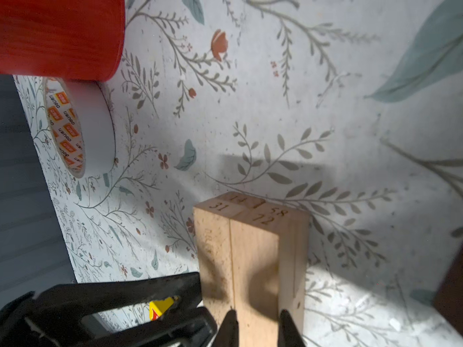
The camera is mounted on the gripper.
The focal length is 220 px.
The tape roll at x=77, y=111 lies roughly 7.9 in from the fingertips.
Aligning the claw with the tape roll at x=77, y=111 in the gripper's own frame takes 5.6 in left and 2.5 in up.
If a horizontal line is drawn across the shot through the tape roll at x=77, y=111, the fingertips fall below it.
